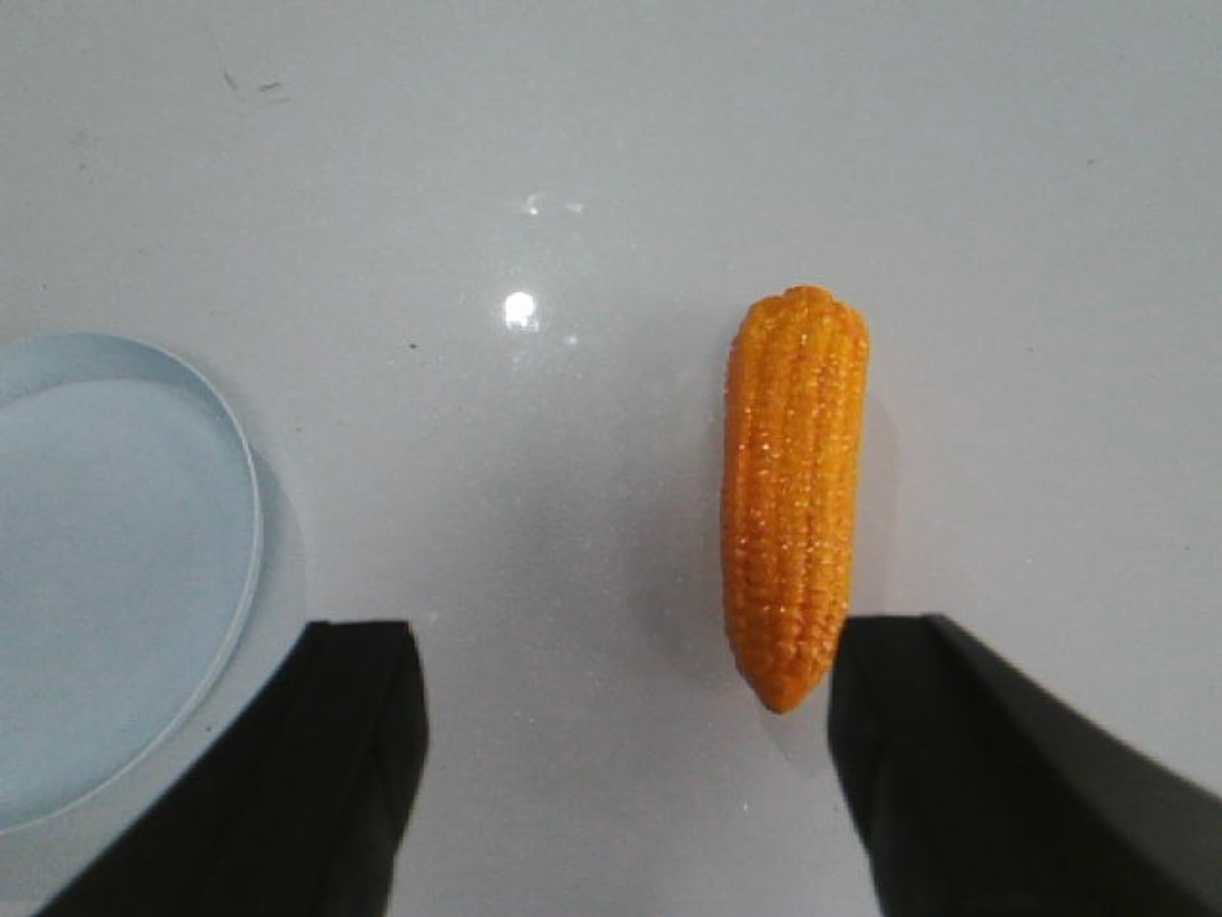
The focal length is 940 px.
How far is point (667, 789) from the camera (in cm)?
30.2
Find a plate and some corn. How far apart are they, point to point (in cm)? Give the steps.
Plate: pixel (128, 488), depth ≈ 36.6 cm
Corn: pixel (795, 381), depth ≈ 29.8 cm
Offset in the image plane ≈ 24.7 cm
Depth offset = 36.6 - 29.8 = 6.8 cm
Distance = sqrt(offset in the image plane^2 + depth offset^2) = sqrt(24.7^2 + 6.8^2) = 25.6 cm
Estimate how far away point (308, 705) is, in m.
0.096
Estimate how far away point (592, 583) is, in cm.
33.0
